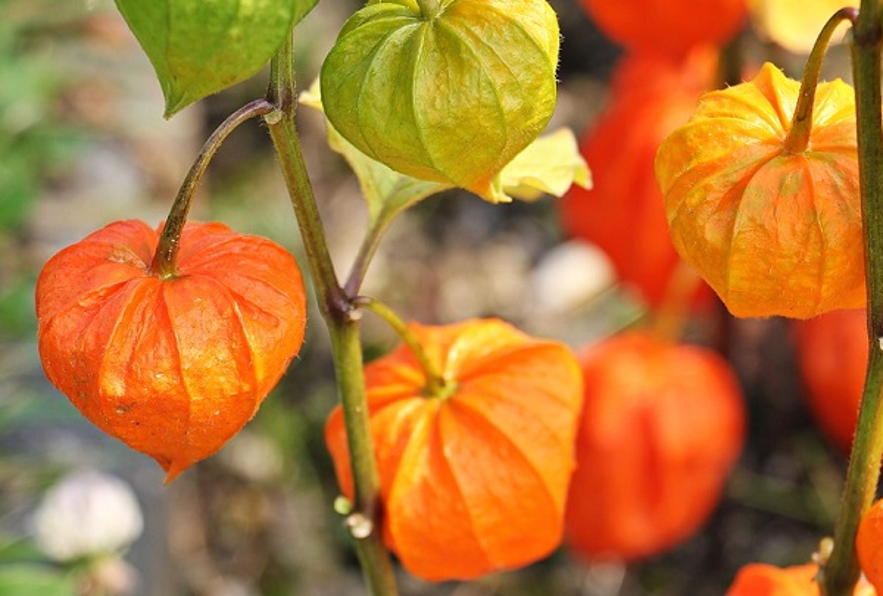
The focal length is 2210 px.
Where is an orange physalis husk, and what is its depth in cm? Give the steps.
Position in the image: (169, 334)
Edge pixels: (40, 340), (302, 328)
Size in pixels = √((302 - 40)² + (340 - 328)²) = 262 px
Actual size ≈ 4.5 cm
Distance from the camera = focal length · actual size / size in pixels = 2210 · 4.5 / 262 = 38.0 cm
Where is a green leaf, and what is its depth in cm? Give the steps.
Position in the image: (546, 168)
Edge pixels: (499, 184), (580, 155)
Size in pixels = √((580 - 499)² + (184 - 155)²) = 86 px
Actual size ≈ 1.7 cm
Distance from the camera = focal length · actual size / size in pixels = 2210 · 1.7 / 86 = 43.7 cm
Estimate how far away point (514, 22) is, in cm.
36.5
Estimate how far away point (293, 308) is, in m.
0.386
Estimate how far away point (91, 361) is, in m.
0.375
